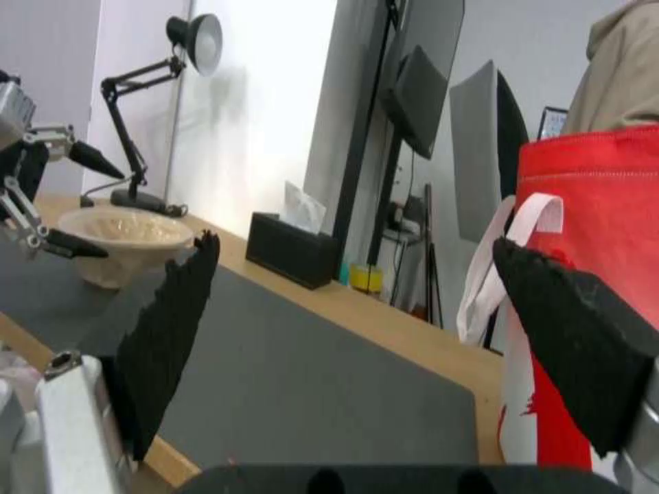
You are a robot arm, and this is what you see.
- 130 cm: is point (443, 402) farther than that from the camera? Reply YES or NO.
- NO
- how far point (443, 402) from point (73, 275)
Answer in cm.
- Roughly 57.9 cm
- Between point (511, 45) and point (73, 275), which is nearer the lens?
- Point (73, 275)
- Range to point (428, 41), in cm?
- Roughly 113.8 cm
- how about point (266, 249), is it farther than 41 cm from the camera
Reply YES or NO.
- YES
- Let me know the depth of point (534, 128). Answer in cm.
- Roughly 267.2 cm
